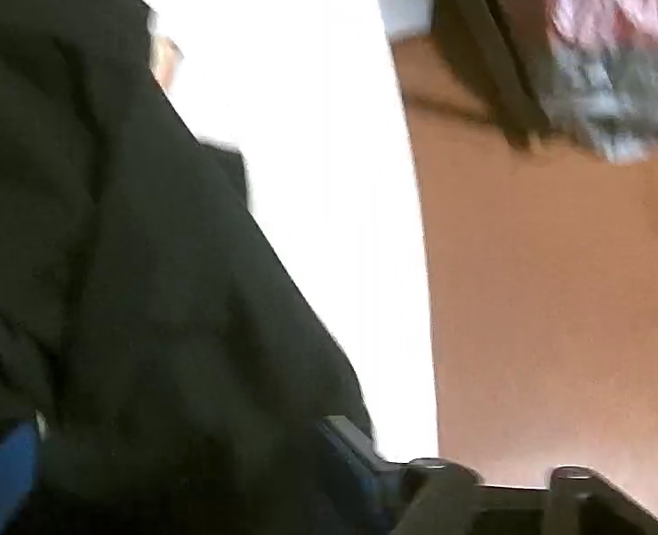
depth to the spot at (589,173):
0.972 m
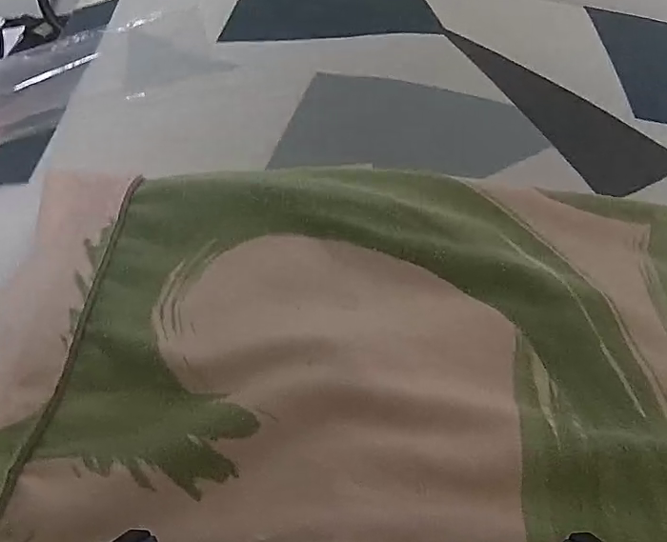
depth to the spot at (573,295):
0.205 m
